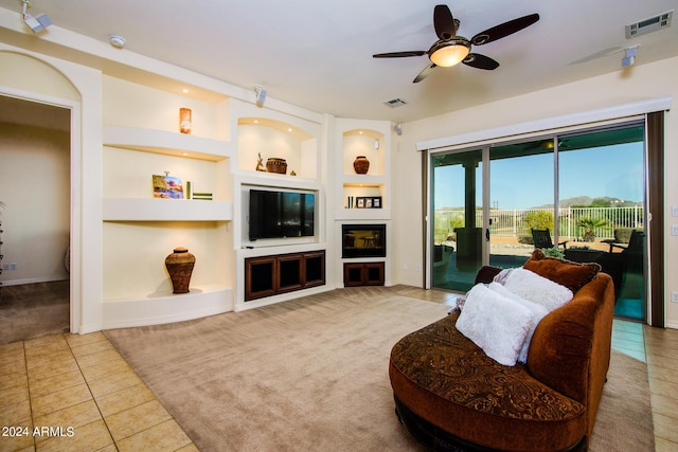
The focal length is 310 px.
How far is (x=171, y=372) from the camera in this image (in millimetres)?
2424

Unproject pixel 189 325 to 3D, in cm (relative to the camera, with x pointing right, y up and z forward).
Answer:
(-171, -114, 351)

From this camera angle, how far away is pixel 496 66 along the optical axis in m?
2.89

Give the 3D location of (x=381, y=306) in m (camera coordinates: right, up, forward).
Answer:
(0.59, -1.11, 4.23)

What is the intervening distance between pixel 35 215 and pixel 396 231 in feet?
21.8

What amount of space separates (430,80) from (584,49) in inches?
61.6

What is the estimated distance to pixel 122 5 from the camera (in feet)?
8.47

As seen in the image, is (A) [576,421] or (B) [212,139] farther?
(B) [212,139]

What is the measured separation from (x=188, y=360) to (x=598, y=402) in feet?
9.56

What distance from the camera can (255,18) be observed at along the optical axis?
2.76 metres

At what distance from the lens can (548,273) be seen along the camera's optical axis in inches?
84.7

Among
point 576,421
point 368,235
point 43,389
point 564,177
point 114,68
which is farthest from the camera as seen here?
point 368,235

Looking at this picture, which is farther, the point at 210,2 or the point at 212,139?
the point at 212,139

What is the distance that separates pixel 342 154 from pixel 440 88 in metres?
1.99

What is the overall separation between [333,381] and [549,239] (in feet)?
12.0

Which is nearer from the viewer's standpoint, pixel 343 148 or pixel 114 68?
pixel 114 68

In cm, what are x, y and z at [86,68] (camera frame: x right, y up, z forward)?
(-267, 167, 324)

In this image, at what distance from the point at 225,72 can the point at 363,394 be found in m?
3.81

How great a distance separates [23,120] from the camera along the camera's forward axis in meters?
5.13

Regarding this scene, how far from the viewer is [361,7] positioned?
2.60 m

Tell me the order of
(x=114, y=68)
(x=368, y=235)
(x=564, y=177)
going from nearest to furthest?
1. (x=114, y=68)
2. (x=564, y=177)
3. (x=368, y=235)

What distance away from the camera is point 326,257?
524 centimetres

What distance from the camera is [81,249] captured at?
3.22 meters
